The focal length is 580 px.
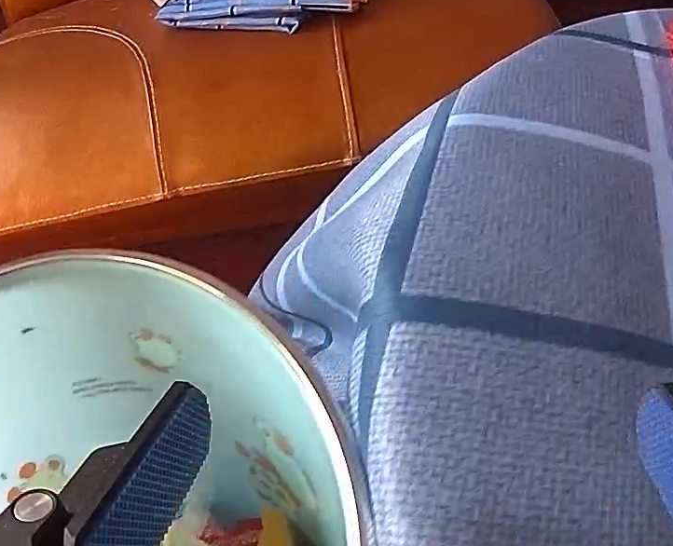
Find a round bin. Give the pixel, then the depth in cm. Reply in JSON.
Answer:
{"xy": [85, 367], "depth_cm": 26.5}

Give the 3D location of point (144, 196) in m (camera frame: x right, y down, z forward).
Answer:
(-0.248, -0.095, 0.709)

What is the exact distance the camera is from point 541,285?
0.183m

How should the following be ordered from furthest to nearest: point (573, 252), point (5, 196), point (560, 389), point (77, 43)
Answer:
point (77, 43) > point (5, 196) > point (573, 252) > point (560, 389)

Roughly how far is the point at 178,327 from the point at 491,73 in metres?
0.194

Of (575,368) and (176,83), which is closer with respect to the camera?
(575,368)

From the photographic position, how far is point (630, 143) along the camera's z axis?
233 millimetres

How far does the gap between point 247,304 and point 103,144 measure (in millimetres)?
597

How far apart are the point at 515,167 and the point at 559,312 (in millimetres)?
71

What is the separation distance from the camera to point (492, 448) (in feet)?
0.491

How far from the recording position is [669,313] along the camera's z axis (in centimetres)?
17.8

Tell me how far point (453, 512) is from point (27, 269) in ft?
0.627

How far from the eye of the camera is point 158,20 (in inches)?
30.44

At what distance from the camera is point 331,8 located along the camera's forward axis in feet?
2.471

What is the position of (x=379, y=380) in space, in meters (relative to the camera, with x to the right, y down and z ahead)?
(0.013, 0.032, 0.171)

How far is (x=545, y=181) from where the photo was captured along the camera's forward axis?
0.704 ft

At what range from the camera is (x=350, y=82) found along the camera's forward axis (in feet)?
2.397

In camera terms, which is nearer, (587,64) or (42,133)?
(587,64)
